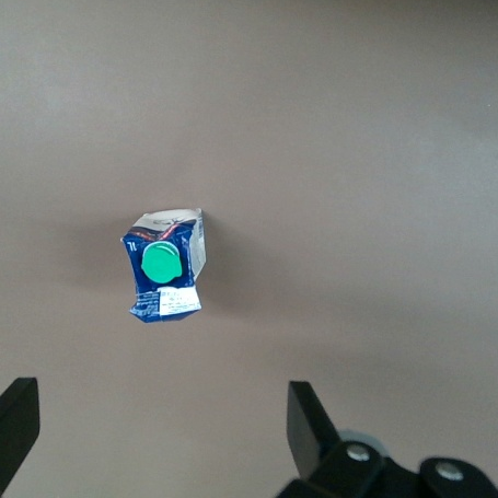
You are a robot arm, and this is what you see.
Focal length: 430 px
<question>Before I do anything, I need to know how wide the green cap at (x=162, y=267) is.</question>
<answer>I'd put it at 0.033 meters.</answer>
